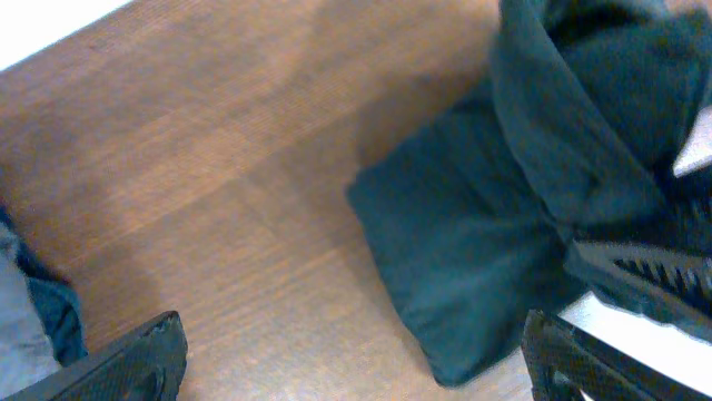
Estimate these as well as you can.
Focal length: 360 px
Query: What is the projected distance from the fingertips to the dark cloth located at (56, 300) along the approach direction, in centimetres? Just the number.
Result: 12
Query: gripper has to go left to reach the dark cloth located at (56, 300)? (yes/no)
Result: yes
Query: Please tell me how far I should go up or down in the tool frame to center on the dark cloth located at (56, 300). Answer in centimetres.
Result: 10 down
